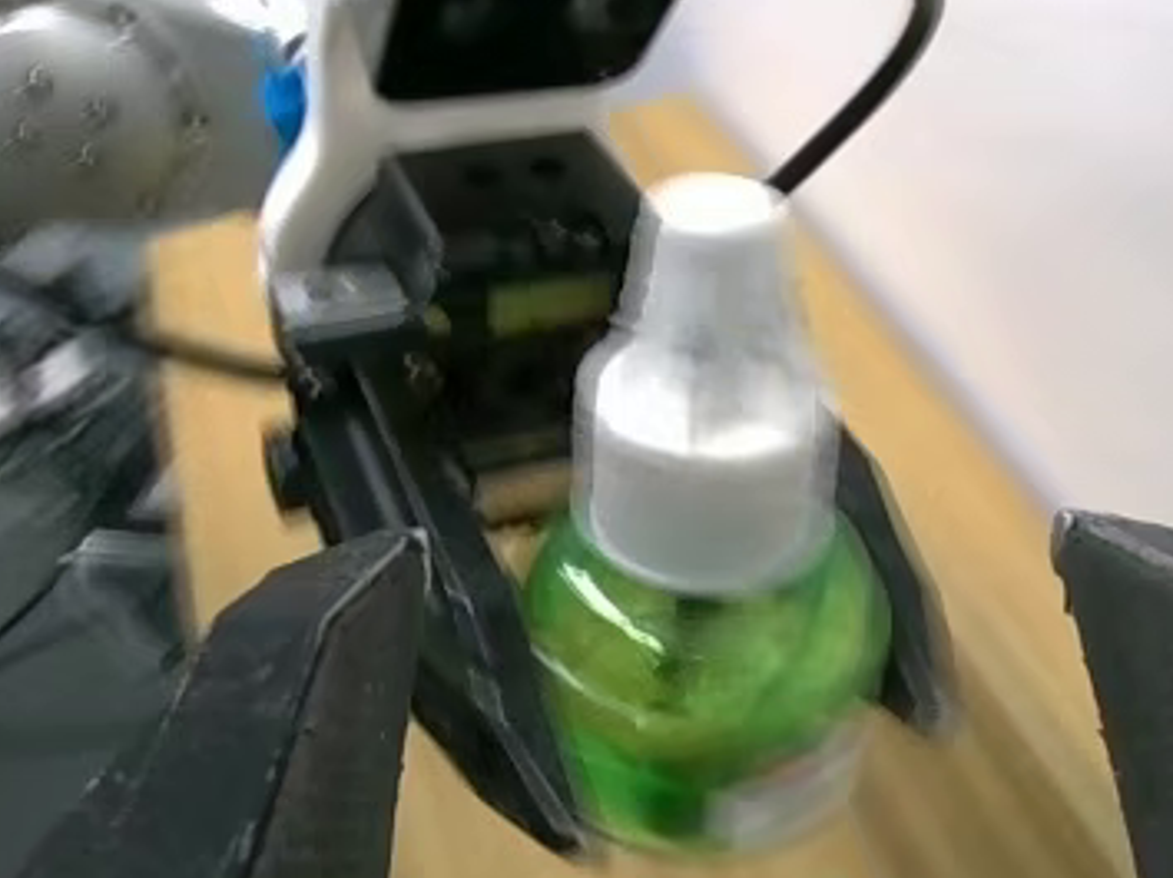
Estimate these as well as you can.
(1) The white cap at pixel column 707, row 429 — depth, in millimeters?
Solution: Roughly 131 millimeters.
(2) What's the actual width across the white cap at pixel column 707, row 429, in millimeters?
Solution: Roughly 25 millimeters.
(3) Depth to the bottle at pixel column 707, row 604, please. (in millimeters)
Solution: Roughly 141 millimeters.
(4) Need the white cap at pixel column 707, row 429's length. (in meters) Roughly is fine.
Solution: Roughly 0.04 meters.
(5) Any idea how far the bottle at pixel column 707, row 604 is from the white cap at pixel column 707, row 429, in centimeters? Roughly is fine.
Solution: Roughly 2 centimeters.
